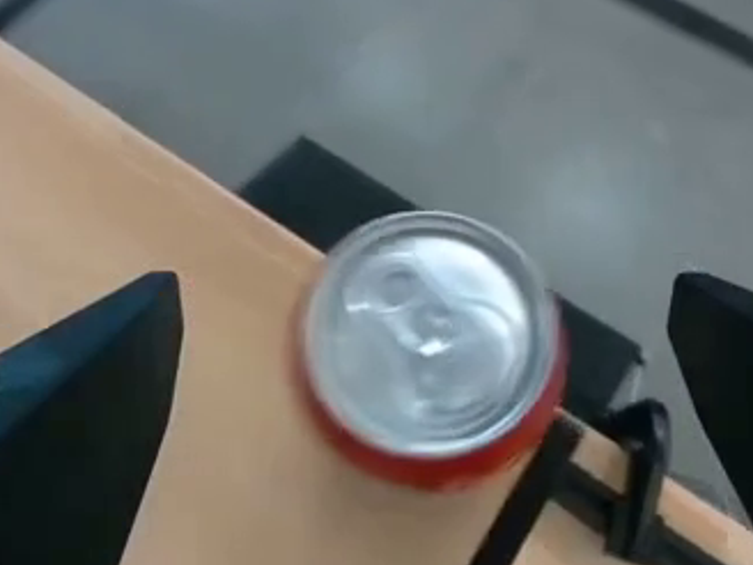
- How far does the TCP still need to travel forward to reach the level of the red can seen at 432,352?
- 1.7 inches
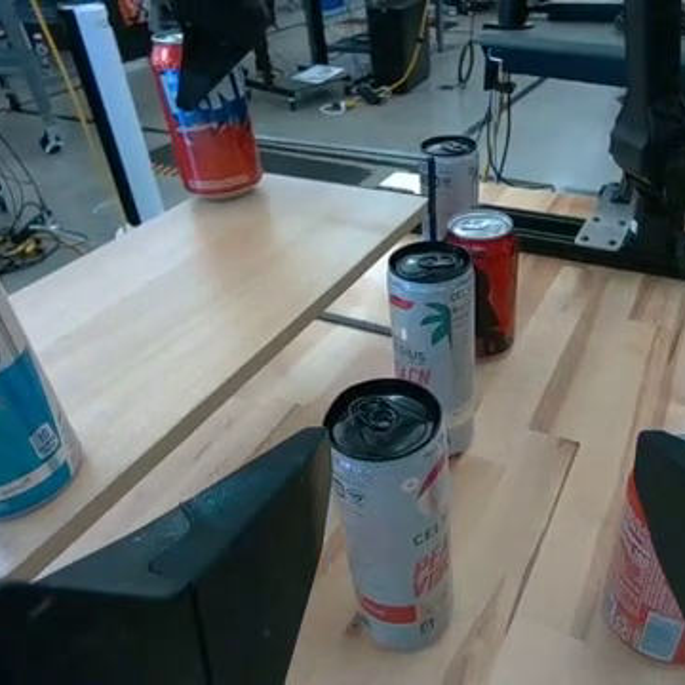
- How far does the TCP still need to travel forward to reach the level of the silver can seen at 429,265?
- 11.6 inches
